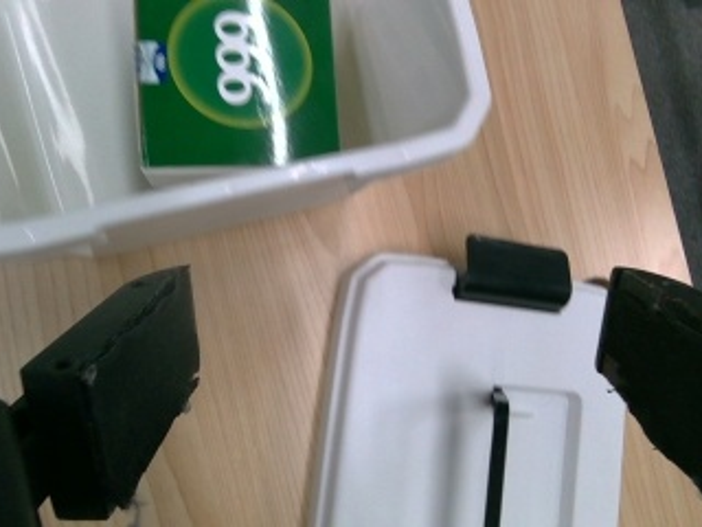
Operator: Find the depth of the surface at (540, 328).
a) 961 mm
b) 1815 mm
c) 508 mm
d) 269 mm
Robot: d) 269 mm
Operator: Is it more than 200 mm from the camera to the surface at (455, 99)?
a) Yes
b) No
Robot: b) No
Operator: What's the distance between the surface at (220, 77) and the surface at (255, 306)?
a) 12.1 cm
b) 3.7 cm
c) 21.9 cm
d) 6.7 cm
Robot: a) 12.1 cm
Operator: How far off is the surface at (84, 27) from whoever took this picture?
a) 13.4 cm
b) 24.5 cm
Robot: b) 24.5 cm
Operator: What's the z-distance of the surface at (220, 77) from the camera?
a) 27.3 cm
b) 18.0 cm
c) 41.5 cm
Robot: b) 18.0 cm
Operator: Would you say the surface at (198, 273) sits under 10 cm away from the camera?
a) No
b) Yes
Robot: a) No
